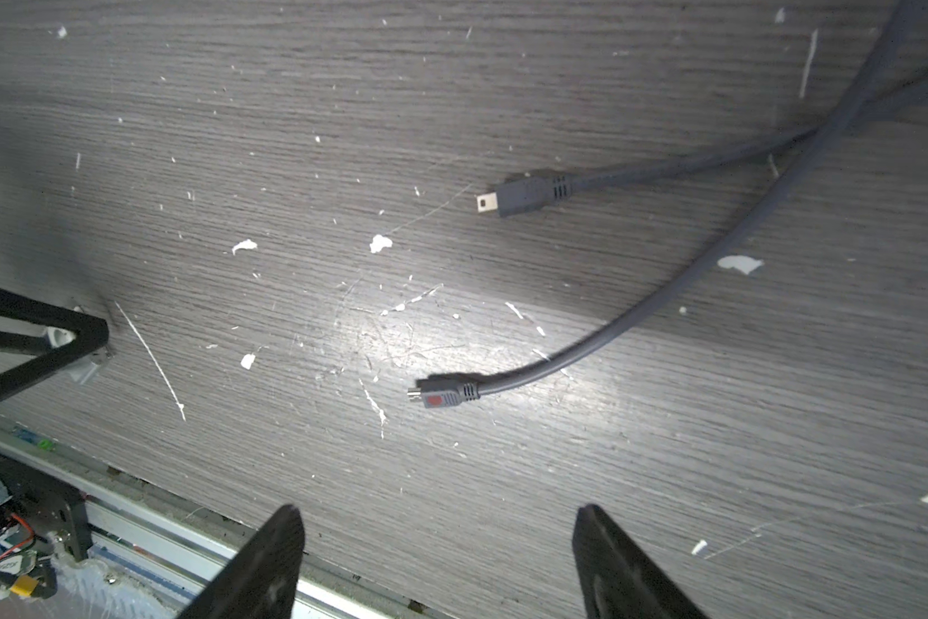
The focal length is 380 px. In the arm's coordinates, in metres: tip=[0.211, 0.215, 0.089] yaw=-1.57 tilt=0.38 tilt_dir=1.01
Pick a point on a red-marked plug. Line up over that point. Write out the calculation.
Red-marked plug: at (444, 395)
Spot straight below the gripper: (501, 390)
Gap right in the image ≈ -0.026 m
Gap up in the image ≈ -0.007 m
Image right, in the arm's axes = (cos(yaw), sin(yaw)) = (cos(-1.57), sin(-1.57)) = (0.001, -1.000)
Image up, in the arm's axes = (-sin(yaw), cos(yaw)) = (1.000, 0.001)
Move = gap right * image right + gap up * image up = -0.026 * (0.001, -1.000) + (-0.007) * (1.000, 0.001) = (-0.007, 0.026) m
Goal = tip + move = (0.211, 0.215) + (-0.007, 0.026) = (0.204, 0.241) m
Length of the move = sqrt((-0.007)^2 + 0.026^2) = 0.027 m
Lined up to begin with (within 0.02 m)? 0.027 >= 0.02, so no
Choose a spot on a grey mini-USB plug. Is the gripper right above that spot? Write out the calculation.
Grey mini-USB plug: at (522, 194)
Spot straight below the gripper: (501, 390)
Gap right in the image ≈ 0.004 m
Gap up in the image ≈ 0.076 m
Image right, in the arm's axes = (cos(yaw), sin(yaw)) = (cos(-1.57), sin(-1.57)) = (0.001, -1.000)
Image up, in the arm's axes = (-sin(yaw), cos(yaw)) = (1.000, 0.001)
Move = gap right * image right + gap up * image up = 0.004 * (0.001, -1.000) + 0.076 * (1.000, 0.001) = (0.076, -0.004) m
Goal = tip + move = (0.211, 0.215) + (0.076, -0.004) = (0.287, 0.211) m
Length of the move = sqrt(0.076^2 + (-0.004)^2) = 0.076 m
Lined up (within 0.02 m)? 0.076 >= 0.02, so no
